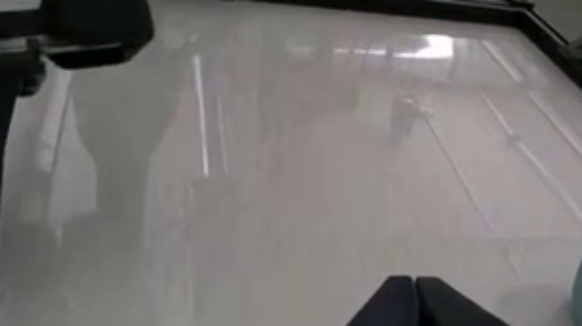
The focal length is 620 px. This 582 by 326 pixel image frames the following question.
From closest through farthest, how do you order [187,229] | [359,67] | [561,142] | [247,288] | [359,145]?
[247,288], [187,229], [359,145], [561,142], [359,67]

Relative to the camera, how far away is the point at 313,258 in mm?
289

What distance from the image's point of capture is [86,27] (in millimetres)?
255

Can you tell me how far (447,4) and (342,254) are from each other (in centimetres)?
36.8

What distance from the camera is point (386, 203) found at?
332 mm

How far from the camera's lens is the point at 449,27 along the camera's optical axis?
56.7 cm

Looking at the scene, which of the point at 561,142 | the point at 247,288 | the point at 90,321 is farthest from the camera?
the point at 561,142

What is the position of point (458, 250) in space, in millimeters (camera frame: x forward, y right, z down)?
(307, 86, 45)

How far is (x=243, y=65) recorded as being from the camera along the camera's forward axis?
1.458 feet

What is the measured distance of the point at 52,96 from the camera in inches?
14.80

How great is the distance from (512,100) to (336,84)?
0.451 ft

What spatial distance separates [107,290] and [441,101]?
27.6 cm

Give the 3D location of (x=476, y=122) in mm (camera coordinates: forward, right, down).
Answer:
(423, 129, -28)

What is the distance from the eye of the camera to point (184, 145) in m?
0.352

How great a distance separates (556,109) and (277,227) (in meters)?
0.271

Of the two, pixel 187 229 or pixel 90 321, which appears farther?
pixel 187 229

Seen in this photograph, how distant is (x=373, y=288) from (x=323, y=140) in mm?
123

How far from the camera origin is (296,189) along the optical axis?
1.092 ft

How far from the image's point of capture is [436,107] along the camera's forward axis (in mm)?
434

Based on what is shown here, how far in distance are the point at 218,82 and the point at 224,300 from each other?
0.193m

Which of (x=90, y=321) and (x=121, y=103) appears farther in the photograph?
(x=121, y=103)

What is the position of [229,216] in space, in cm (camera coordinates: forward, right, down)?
(30.7, -2.9, 2.7)

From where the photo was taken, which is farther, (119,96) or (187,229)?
(119,96)
